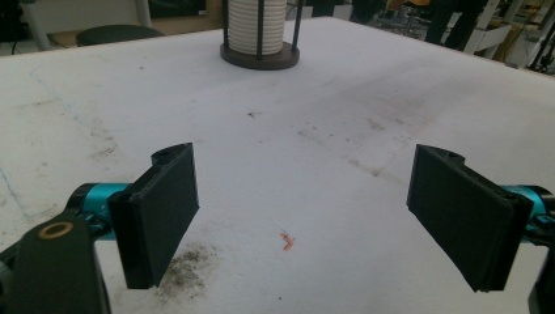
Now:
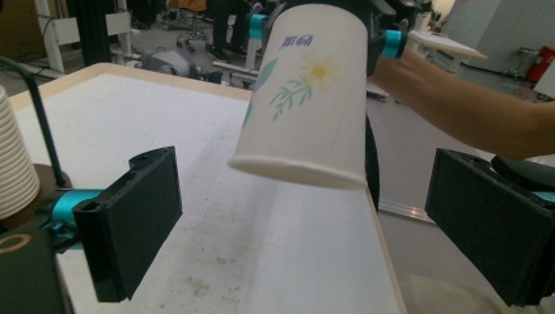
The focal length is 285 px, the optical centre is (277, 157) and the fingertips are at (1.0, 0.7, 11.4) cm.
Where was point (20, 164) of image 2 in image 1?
[278, 34]
